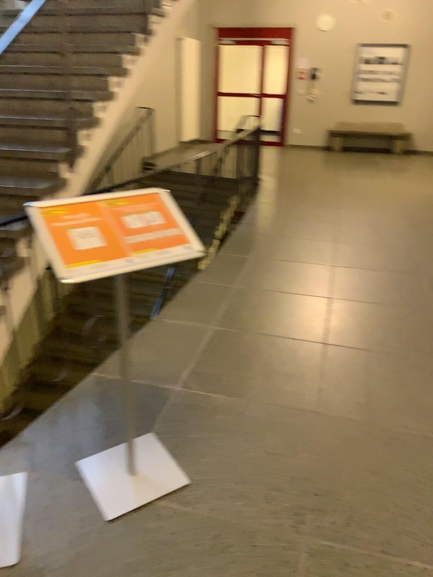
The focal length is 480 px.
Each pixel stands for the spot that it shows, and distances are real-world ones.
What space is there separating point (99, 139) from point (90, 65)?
0.67 meters

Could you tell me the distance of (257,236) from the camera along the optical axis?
15.2 ft

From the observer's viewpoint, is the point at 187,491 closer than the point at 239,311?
Yes

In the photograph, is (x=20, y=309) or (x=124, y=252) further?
(x=20, y=309)

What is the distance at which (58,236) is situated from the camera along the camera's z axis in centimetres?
138

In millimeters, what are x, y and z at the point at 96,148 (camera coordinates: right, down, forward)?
(-891, -1002, 3588)

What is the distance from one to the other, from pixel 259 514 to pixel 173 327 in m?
1.43

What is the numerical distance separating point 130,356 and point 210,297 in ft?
2.93

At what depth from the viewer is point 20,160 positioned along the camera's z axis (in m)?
3.01

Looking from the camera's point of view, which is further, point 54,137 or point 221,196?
point 221,196

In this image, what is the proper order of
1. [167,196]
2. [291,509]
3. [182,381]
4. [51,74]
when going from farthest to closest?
1. [51,74]
2. [182,381]
3. [291,509]
4. [167,196]

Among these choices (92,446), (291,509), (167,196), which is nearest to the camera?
(167,196)

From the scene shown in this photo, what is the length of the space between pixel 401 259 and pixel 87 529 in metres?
3.47

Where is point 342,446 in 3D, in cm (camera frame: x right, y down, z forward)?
(54, 69, 202)

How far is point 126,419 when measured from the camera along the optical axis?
7.02ft

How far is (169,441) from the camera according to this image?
6.63 ft

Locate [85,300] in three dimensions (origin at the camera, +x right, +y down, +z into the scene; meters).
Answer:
(-0.69, 0.09, 2.54)

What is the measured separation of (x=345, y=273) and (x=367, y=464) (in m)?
2.14

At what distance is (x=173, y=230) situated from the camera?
1.52 meters

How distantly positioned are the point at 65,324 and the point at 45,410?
1.58 feet

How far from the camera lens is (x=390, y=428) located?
7.00ft

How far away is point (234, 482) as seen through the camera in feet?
5.98

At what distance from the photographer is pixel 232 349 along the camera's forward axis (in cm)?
274
